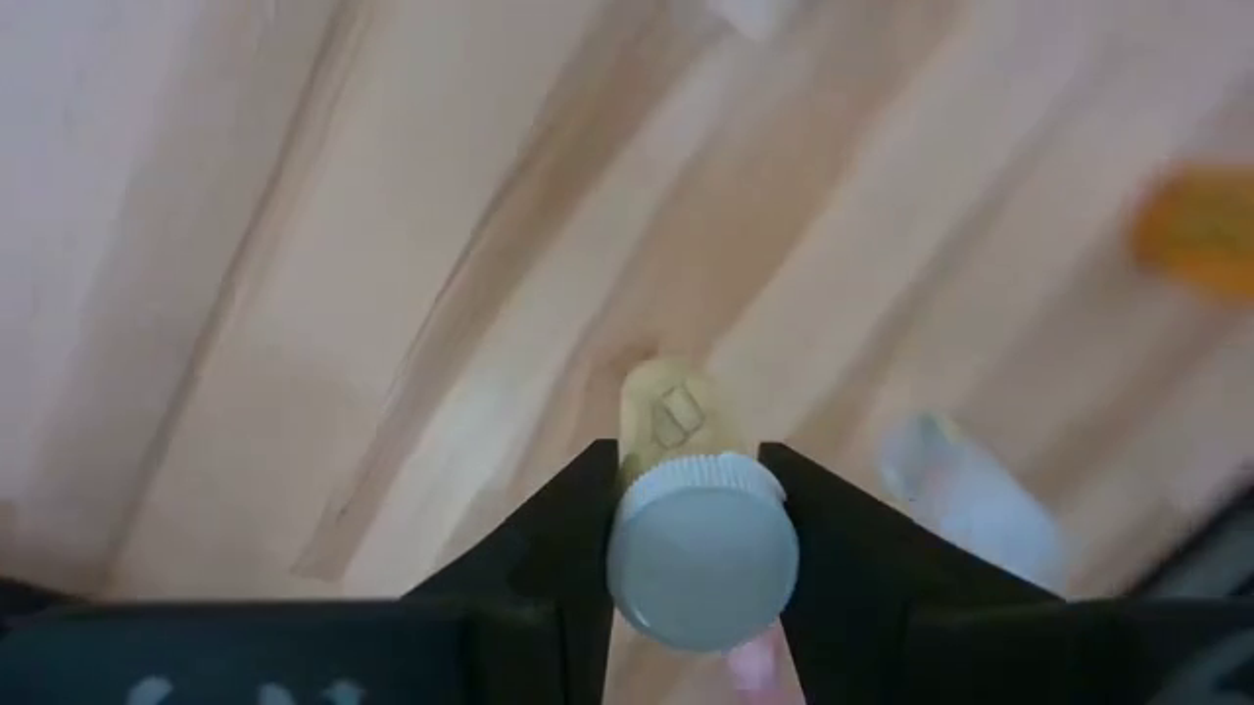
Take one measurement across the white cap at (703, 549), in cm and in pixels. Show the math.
Real size: about 2.6 cm
Opposite edges: (703, 457), (703, 651)
Size in the image = 651 - 457 = 194 px
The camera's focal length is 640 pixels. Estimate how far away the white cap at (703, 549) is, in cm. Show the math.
Distance from the camera = focal length * real size / size in the image = 640 * 2.6 / 194 = 8.6 cm
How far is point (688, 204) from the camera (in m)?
0.192
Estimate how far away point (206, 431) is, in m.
0.206
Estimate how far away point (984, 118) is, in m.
0.191
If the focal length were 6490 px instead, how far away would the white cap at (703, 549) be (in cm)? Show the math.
Distance from the camera = focal length * real size / size in the image = 6490 * 2.6 / 194 = 87.0 cm
